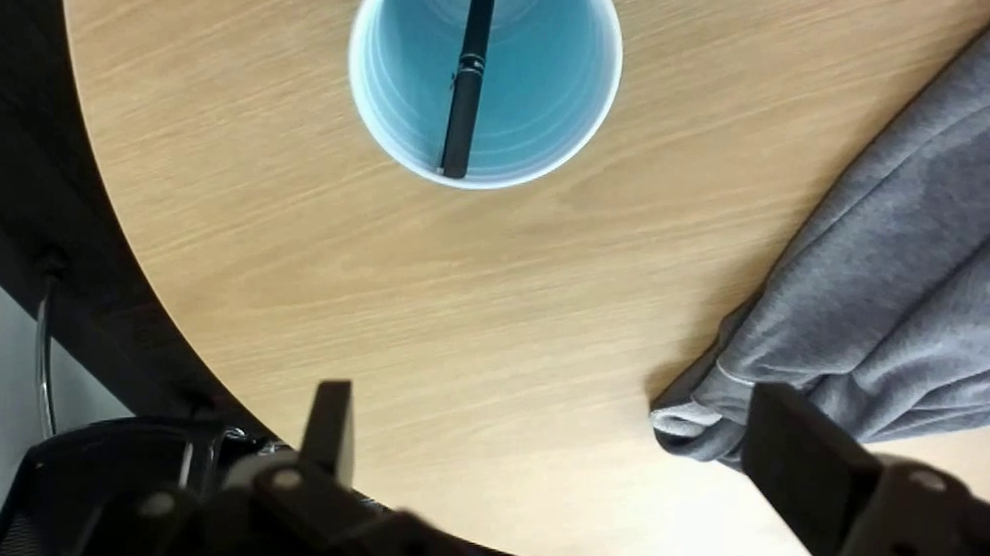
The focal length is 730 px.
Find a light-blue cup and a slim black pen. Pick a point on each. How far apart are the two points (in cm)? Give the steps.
Light-blue cup: pixel (551, 74), depth ~ 30.2 cm
Slim black pen: pixel (468, 82), depth ~ 28.9 cm
Gap across the image ~ 3.7 cm
Depth gap = 30.2 - 28.9 = 1.3 cm
Total distance = sqrt(gap across the image**2 + depth gap**2) = sqrt(3.7**2 + 1.3**2) = 3.9 cm
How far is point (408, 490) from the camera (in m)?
0.663
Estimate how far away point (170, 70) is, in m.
0.386
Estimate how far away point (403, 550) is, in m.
0.091
